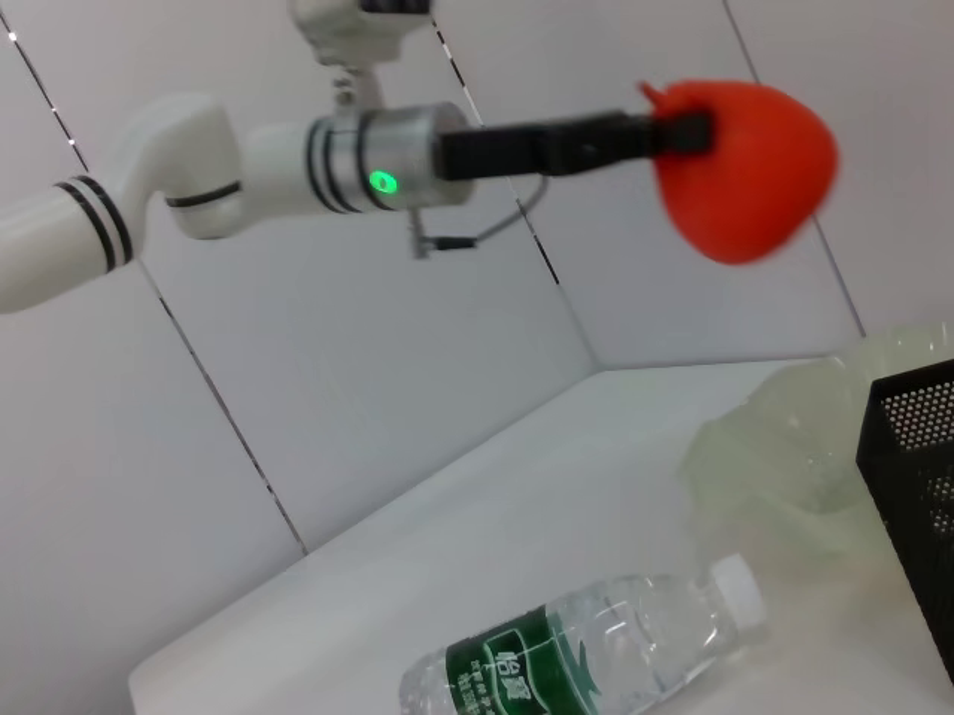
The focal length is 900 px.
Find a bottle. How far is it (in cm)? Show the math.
Pixel: (614, 647)
Opposite edges: (400, 691), (764, 618)
Apparent span = sqrt((764 - 400)**2 + (691 - 618)**2) = 371 px
Actual span ~ 17.5 cm
Distance = focal length * actual span / apparent span = 900 * 17.5 / 371 = 42.5 cm
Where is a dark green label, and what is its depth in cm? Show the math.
Pixel: (504, 671)
Opposite edges: (446, 660), (585, 660)
Apparent span = 585 - 446 = 139 px
Actual span ~ 6.7 cm
Distance = focal length * actual span / apparent span = 900 * 6.7 / 139 = 43.4 cm
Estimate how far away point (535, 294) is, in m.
1.057
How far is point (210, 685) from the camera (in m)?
0.714
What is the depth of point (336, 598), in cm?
76.9
